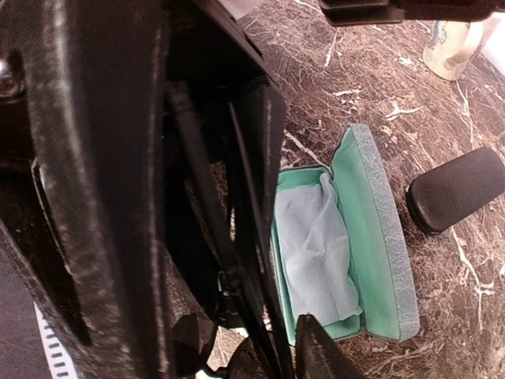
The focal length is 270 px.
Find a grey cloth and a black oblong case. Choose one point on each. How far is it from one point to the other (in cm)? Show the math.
Grey cloth: pixel (312, 232), depth: about 23.5 cm
Black oblong case: pixel (453, 189), depth: about 21.5 cm
Offset in the image plane: about 15.2 cm
Depth offset = 23.5 - 21.5 = 2.0 cm
Distance = sqrt(offset in the image plane^2 + depth offset^2) = sqrt(15.2^2 + 2.0^2) = 15.3 cm
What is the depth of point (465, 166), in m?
0.22
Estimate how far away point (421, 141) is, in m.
0.28
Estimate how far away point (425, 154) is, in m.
0.27
